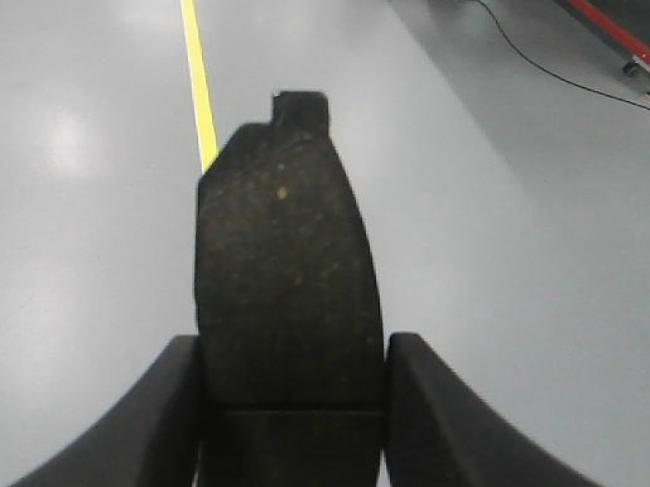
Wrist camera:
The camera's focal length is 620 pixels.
Comparing how far the surface at <37, 117> and the surface at <627, 111> are from the camera, the nearer is the surface at <37, 117>.
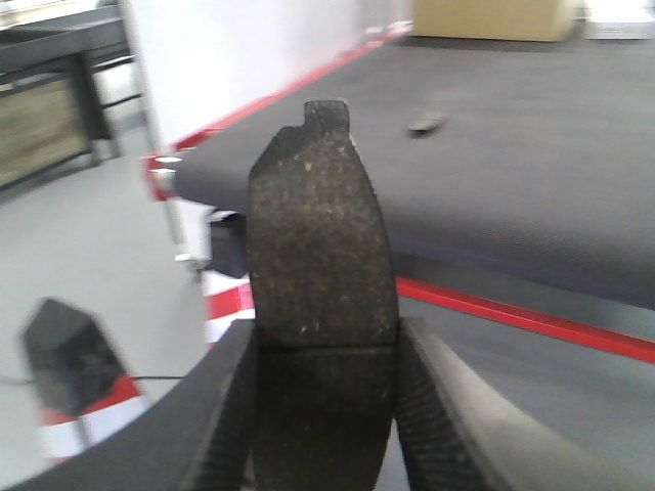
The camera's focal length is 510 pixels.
Comparing how far the surface at <145, 305> and the surface at <384, 62> are from the camera, the nearer is the surface at <384, 62>.
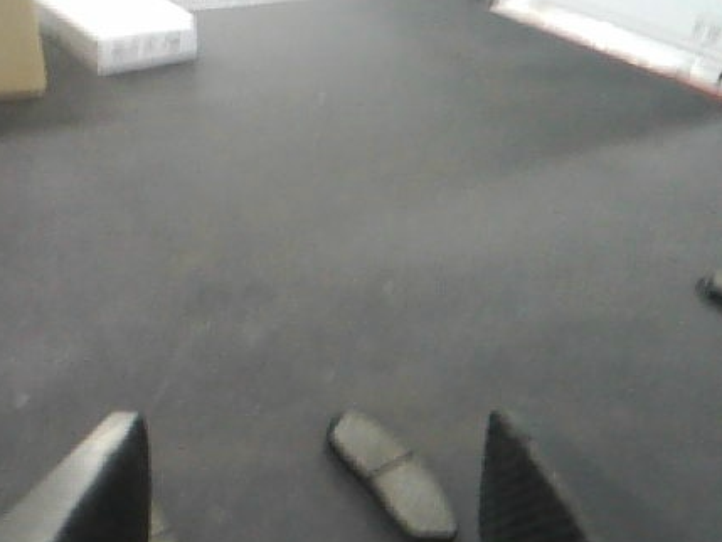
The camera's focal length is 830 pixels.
Comparing how far the surface at <406, 179> and the surface at <209, 431> are from the camera, the nearer is the surface at <209, 431>.
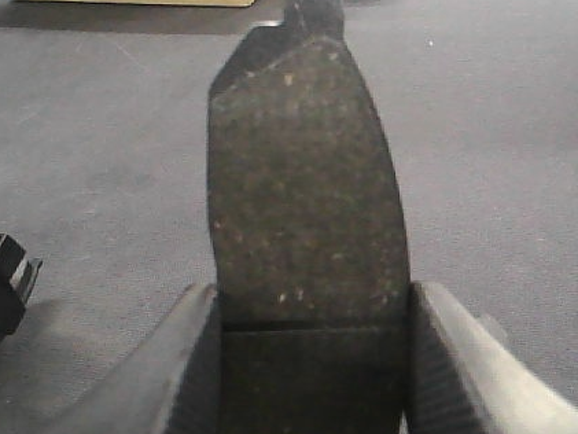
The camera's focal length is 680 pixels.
Comparing how far the surface at <128, 430> and the surface at <131, 261> are from the camera, the nearer is the surface at <128, 430>.
